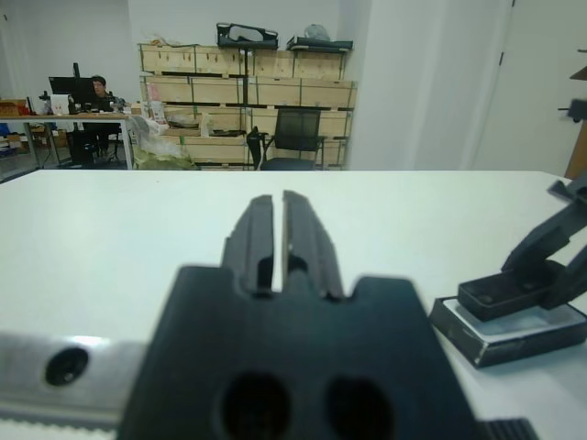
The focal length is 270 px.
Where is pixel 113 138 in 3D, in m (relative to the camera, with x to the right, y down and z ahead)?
(-1.833, -0.912, 2.966)

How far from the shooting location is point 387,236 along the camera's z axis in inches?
14.25

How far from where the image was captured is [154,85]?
2.287 meters

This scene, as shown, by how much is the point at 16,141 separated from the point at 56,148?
23.32 inches

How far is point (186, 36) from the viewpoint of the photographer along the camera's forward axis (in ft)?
8.824

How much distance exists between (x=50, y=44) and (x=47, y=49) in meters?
0.069

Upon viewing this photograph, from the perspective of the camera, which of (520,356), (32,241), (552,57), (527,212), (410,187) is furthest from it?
(552,57)

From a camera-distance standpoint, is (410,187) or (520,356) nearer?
(520,356)

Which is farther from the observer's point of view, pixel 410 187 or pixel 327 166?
pixel 327 166

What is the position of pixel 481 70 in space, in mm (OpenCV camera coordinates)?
(1785, -1342, 2351)

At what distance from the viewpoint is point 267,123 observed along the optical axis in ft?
7.703

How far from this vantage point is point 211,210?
16.87 inches

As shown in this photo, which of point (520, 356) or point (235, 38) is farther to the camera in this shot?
point (235, 38)

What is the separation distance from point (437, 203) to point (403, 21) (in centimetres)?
243.1

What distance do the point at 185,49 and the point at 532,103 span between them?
2.884m

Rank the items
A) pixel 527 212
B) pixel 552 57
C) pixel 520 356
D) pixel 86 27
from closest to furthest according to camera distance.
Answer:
pixel 520 356, pixel 527 212, pixel 552 57, pixel 86 27

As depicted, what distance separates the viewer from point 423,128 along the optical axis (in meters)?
2.499

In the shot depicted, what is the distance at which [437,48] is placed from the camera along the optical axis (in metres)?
2.268

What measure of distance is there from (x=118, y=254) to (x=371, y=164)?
2.563 metres

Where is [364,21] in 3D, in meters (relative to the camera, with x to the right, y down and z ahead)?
(0.697, -1.654, 2.216)

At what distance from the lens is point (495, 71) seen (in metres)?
2.368

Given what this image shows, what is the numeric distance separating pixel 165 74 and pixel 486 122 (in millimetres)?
2930

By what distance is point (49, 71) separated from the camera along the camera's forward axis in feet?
10.041
